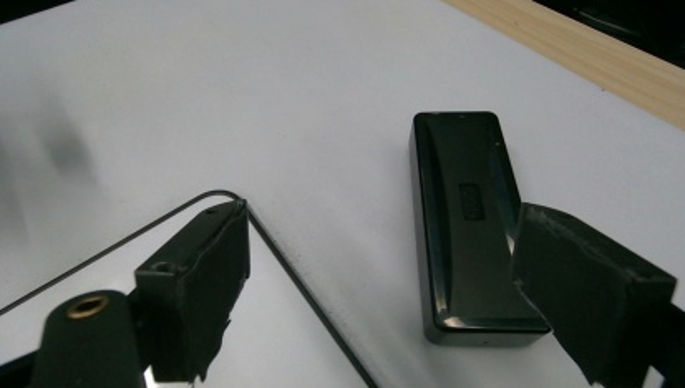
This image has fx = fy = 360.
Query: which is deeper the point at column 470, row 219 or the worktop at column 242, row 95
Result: the worktop
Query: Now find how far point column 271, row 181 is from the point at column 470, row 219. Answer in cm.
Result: ~12 cm
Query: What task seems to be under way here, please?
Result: The gripper seems to be moving in to pick up an item from the surface.
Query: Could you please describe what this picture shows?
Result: A robot gripper's two dark fingers reach over a pale surface with a black rectangular object and a thin dark line on it, and a wooden edge shows at the upper right.
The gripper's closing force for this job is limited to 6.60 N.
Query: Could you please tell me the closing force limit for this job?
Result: 6.60 N
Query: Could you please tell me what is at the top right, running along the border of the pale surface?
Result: A light wooden strip
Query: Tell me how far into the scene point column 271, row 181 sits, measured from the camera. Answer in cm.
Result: ~23 cm
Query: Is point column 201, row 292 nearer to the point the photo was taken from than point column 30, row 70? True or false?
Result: true
